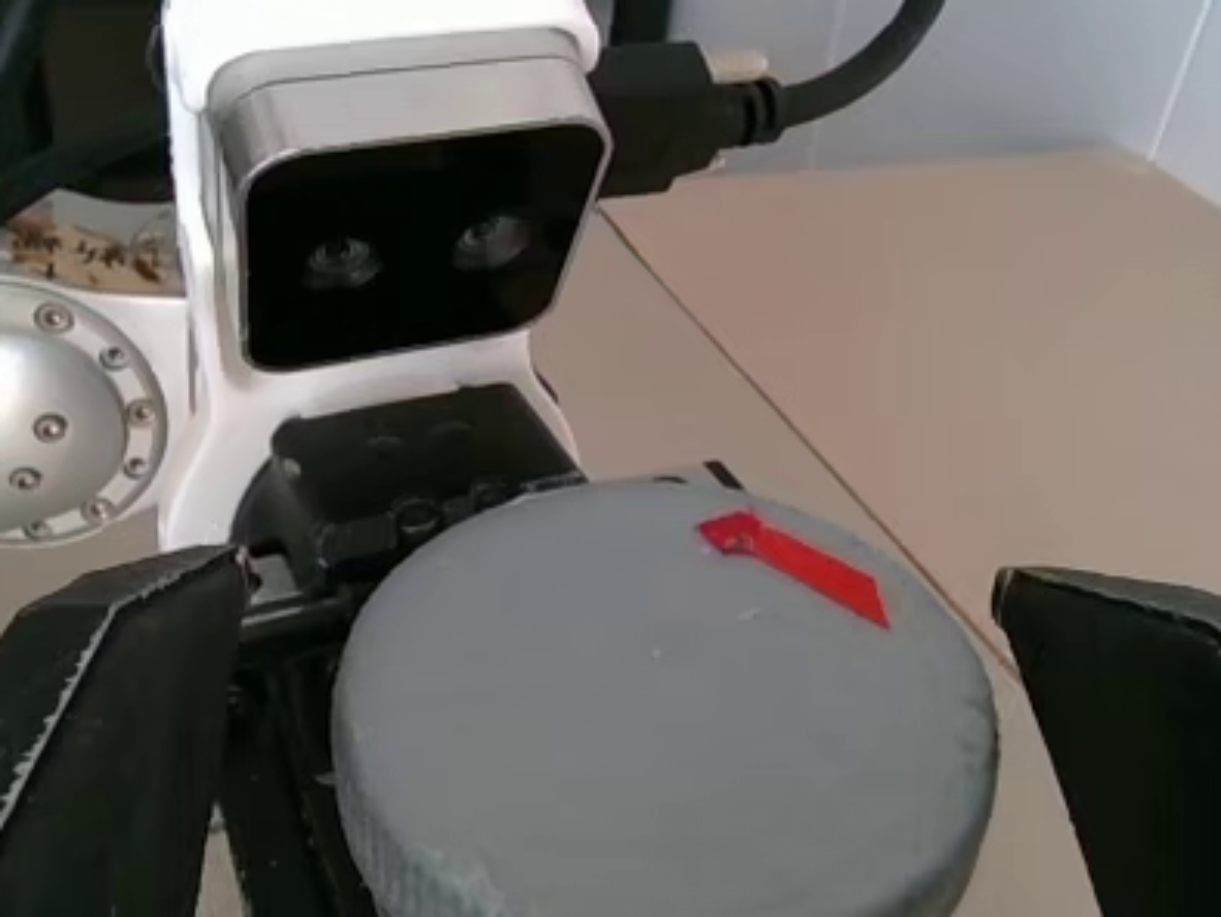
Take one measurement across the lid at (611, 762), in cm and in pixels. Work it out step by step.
Physical span: about 4.8 cm
Opposite edges: (336, 762), (993, 762)
Span in the image = 993 - 336 = 657 px
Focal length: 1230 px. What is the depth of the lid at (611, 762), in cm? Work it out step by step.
Distance from the camera = focal length * physical span / span in the image = 1230 * 4.8 / 657 = 9.0 cm
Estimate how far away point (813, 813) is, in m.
0.083
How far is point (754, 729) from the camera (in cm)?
8.8
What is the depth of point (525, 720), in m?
0.089
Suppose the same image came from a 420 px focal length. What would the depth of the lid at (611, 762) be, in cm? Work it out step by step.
Distance from the camera = focal length * physical span / span in the image = 420 * 4.8 / 657 = 3.1 cm
